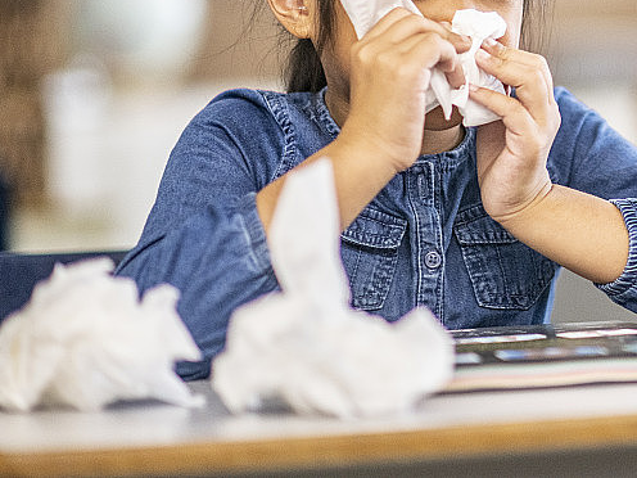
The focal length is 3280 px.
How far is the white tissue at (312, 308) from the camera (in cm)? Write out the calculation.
Opposite edges: (328, 158), (328, 417)
Actual size ≈ 13.5 cm
Apparent size = 417 - 158 = 259 px
Distance = focal length · actual size / apparent size = 3280 · 13.5 / 259 = 171.0 cm
